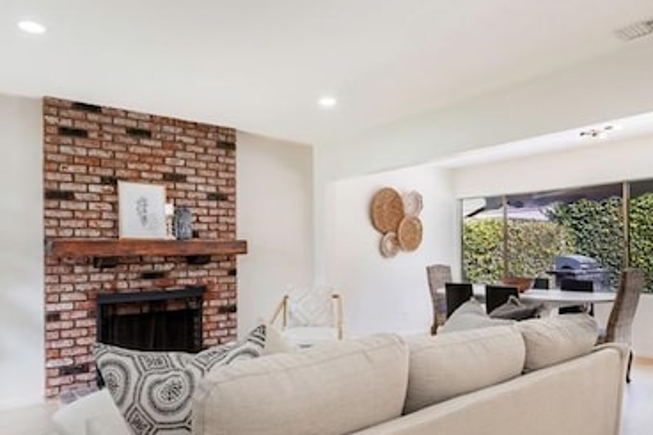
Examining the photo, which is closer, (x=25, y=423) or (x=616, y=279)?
(x=25, y=423)

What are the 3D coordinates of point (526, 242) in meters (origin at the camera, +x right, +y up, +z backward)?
(2.60, -0.35, -6.44)

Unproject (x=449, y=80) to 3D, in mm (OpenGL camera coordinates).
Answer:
(882, 982, -3619)

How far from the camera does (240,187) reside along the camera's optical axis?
4942mm

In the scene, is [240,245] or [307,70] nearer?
[307,70]

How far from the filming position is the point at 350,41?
2.92m

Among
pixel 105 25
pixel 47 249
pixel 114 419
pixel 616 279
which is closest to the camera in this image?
pixel 114 419

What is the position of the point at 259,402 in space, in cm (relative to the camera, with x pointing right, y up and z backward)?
(-16, -44, -109)

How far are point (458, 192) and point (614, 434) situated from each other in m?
5.17

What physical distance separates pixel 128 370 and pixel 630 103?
3.28 m

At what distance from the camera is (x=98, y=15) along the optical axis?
8.19 feet

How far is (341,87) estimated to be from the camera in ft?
12.1

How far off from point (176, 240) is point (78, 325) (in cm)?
108

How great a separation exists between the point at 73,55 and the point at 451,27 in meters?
2.29

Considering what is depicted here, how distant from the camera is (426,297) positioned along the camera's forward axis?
682 centimetres

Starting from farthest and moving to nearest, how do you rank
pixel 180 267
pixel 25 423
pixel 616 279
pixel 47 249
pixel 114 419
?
pixel 616 279, pixel 180 267, pixel 47 249, pixel 25 423, pixel 114 419

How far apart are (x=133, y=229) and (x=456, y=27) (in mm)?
2995

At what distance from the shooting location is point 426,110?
170 inches

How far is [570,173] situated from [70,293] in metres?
5.58

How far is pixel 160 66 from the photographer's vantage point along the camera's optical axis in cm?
316

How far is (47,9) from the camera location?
7.93 ft

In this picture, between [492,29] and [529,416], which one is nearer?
[529,416]

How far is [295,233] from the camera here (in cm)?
535
